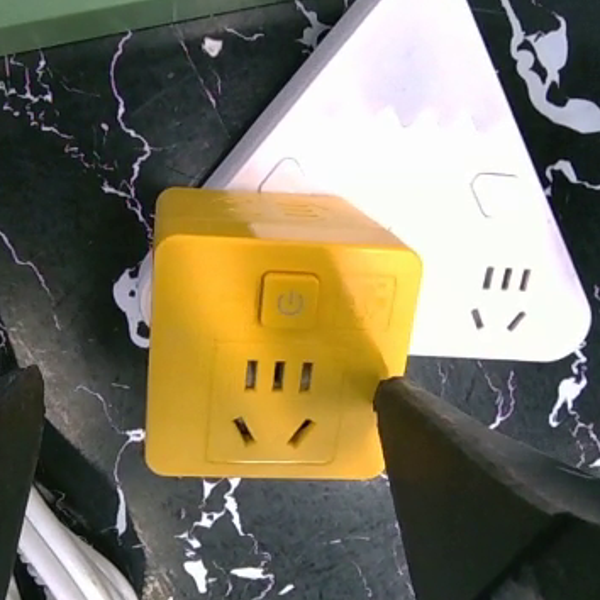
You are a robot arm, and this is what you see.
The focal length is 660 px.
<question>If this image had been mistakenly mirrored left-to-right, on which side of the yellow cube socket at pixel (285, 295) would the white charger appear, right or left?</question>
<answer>Left</answer>
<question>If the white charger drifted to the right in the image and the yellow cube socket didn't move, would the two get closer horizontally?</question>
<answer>No</answer>
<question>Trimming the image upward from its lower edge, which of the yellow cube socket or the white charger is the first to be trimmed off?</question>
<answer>The yellow cube socket</answer>
